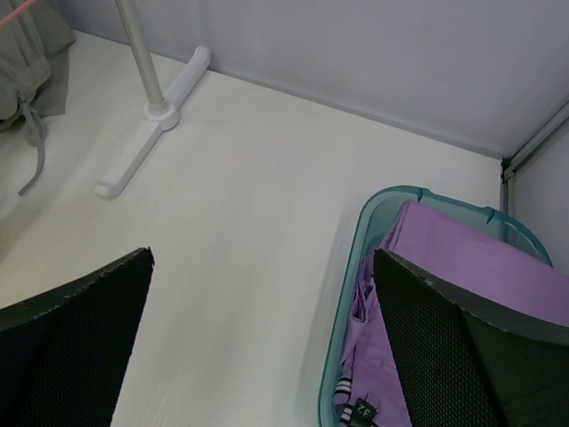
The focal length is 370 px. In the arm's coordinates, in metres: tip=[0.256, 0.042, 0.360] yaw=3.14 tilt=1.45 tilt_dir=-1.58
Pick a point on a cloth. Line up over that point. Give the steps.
Cloth: at (459, 254)
Where the gripper would land: (244, 381)
Offset right in the image ≈ 0.260 m
Offset up in the image ≈ 0.130 m
Image right, in the arm's axes = (cos(yaw), sin(yaw)) = (cos(3.14), sin(3.14)) = (-1.000, 0.002)
Image up, in the arm's axes = (-sin(yaw), cos(yaw)) = (-0.002, -1.000)
Move = offset right × image right + offset up × image up = 0.260 × (-1.000, 0.002) + 0.130 × (-0.002, -1.000) = (-0.260, -0.129) m
New position = tip + move = (0.256, 0.042) + (-0.260, -0.129) = (-0.004, -0.087) m
Distance to move = √((-0.260)² + (-0.129)²) = 0.290 m
Lined up before the move (within 0.02 m)? 0.290 ≥ 0.02, so no
